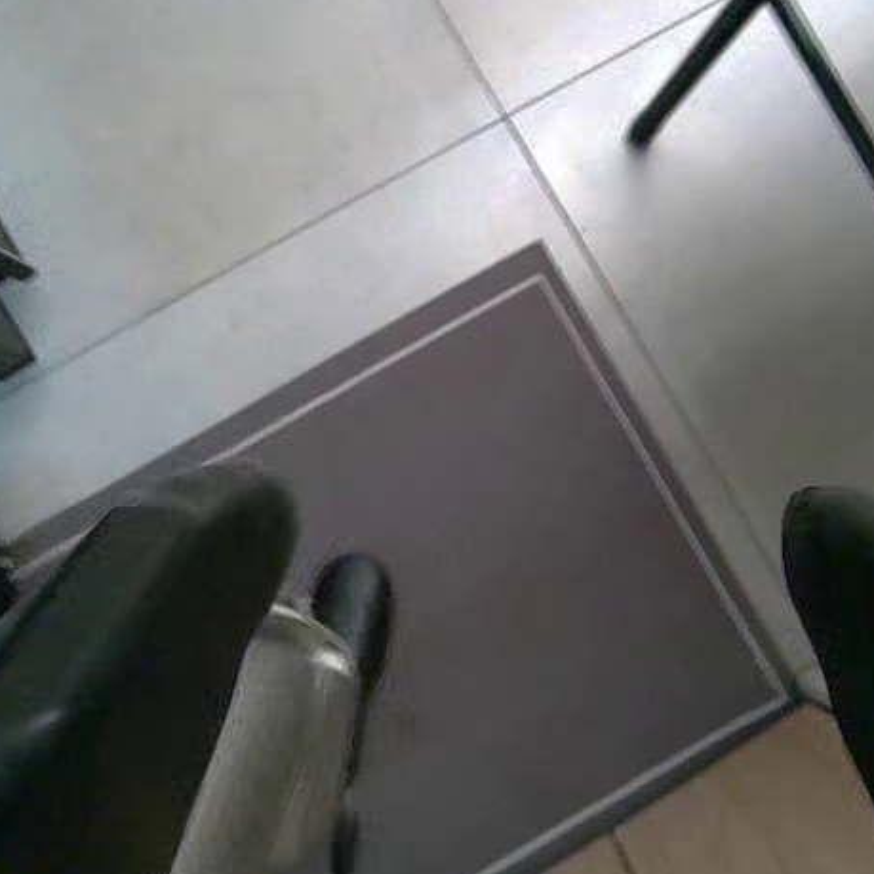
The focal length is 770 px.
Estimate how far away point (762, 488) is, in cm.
69.3
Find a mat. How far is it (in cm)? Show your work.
Position in the image: (496, 560)
Endpoints: (278, 389), (549, 865)
Size in pixels = √((549 − 278)² + (865 − 389)²) = 548 px
True size ≈ 46.8 cm
Distance from the camera = focal length × true size / size in pixels = 770 × 46.8 / 548 = 65.8 cm
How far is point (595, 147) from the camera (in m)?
0.696
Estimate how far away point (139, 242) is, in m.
0.661
